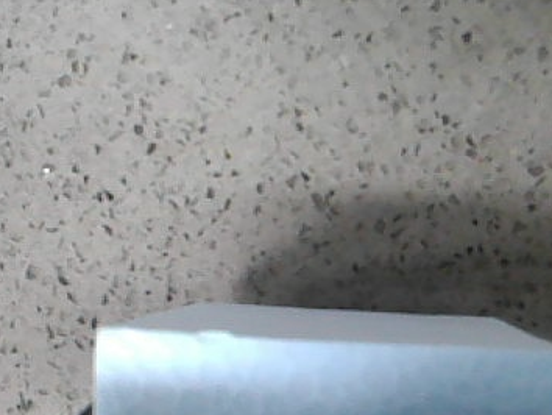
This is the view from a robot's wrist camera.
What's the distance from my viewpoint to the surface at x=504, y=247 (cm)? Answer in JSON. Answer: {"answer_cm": 15.8}
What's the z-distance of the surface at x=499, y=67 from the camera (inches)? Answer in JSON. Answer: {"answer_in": 6.3}
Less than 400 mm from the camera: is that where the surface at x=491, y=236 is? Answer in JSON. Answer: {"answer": true}
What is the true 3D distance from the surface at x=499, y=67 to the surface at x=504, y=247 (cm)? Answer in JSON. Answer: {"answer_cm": 3.8}
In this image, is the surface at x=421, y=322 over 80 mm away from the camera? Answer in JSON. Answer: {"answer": true}
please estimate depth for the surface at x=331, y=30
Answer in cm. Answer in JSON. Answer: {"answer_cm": 16.7}
